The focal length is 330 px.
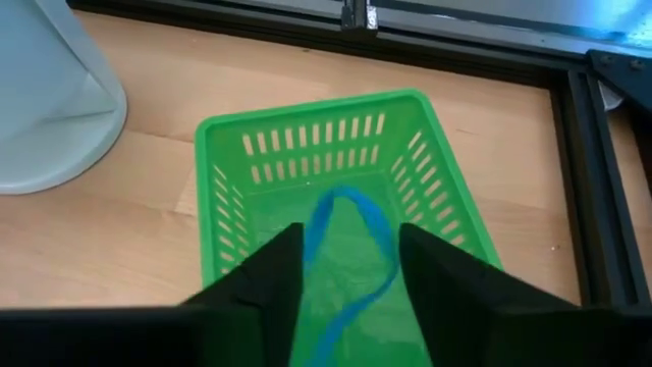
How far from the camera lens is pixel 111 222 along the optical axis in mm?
189

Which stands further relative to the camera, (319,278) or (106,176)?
(106,176)

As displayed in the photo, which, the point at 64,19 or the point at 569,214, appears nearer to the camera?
the point at 64,19

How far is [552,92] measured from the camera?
0.787ft

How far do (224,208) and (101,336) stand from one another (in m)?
0.119

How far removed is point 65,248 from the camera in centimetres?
18.2

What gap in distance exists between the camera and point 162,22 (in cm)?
26.0

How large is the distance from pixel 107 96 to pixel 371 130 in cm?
15.9

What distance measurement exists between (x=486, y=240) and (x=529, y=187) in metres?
0.102

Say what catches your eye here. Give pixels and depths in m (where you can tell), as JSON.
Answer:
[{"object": "black frame rail", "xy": [458, 52], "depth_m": 0.236}, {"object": "blue rubber band", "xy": [357, 240]}, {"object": "green basket", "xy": [306, 112], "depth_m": 0.159}]

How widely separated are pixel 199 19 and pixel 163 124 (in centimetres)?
9.4

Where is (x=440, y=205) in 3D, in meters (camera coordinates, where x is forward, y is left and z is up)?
(0.158, -0.055, -0.011)

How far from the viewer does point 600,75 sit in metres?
0.224

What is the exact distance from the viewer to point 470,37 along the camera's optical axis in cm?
24.0

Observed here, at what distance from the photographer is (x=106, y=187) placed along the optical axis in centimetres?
19.9

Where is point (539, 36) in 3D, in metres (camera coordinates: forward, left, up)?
(0.248, -0.163, 0.110)

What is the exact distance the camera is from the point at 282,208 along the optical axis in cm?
19.3

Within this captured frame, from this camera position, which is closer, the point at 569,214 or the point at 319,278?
the point at 319,278
